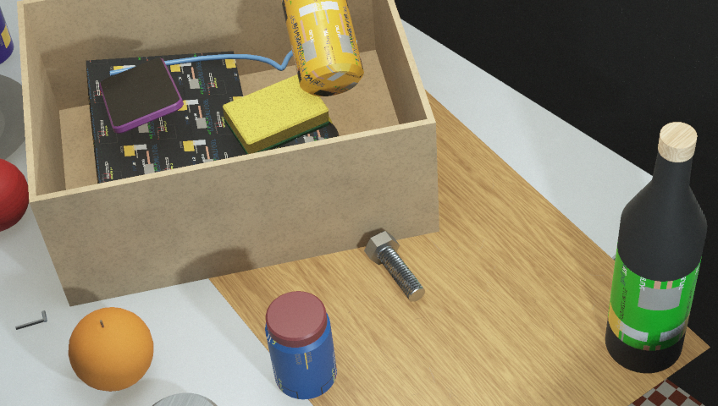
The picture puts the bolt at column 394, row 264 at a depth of 1.4 m.
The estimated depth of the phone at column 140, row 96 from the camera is 1.4 m.
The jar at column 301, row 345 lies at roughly 1.2 m from the camera.
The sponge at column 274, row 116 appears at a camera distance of 1.4 m.
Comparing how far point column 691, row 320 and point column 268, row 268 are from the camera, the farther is point column 691, row 320.
